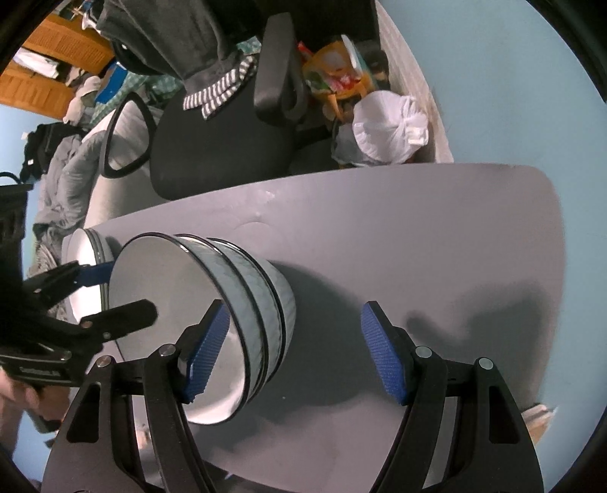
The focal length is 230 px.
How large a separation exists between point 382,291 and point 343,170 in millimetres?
96

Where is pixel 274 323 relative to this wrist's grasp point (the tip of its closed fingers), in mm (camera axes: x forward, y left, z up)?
(-14, 12, -3)

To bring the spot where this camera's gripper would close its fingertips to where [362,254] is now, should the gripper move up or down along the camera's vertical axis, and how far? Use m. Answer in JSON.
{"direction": "up", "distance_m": 0.030}

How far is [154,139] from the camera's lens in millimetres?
572

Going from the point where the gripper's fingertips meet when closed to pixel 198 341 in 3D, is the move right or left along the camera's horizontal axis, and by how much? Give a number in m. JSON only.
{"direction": "left", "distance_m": 0.037}

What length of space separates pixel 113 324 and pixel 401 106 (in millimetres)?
593

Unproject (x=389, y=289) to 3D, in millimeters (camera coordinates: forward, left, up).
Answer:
(159, -69, -32)

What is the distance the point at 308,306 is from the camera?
0.589 ft

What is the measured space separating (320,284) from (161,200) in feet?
3.664

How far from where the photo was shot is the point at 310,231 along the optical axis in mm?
181

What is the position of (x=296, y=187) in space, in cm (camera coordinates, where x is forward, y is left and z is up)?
(18.6, -0.1, 4.8)

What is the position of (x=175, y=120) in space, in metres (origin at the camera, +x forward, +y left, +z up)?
(0.547, 0.347, 0.367)

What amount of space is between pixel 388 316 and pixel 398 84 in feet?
2.728

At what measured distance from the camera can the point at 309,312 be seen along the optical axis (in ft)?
0.588

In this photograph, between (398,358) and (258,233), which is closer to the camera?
(398,358)

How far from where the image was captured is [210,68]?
472mm

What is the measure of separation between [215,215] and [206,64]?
555 mm

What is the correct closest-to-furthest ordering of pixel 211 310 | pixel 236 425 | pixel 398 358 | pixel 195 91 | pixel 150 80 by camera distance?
pixel 398 358
pixel 211 310
pixel 236 425
pixel 195 91
pixel 150 80

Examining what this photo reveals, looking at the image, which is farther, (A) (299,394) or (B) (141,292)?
(A) (299,394)

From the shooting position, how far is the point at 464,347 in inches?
5.30

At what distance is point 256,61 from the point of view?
1.400ft

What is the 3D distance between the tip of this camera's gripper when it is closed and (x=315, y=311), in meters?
0.053

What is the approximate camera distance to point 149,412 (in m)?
0.044

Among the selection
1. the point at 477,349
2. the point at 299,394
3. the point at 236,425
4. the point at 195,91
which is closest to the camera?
the point at 477,349

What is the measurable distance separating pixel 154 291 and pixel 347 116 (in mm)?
626

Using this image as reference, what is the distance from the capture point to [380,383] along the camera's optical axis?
0.517 feet

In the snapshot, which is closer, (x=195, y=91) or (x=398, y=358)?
(x=398, y=358)
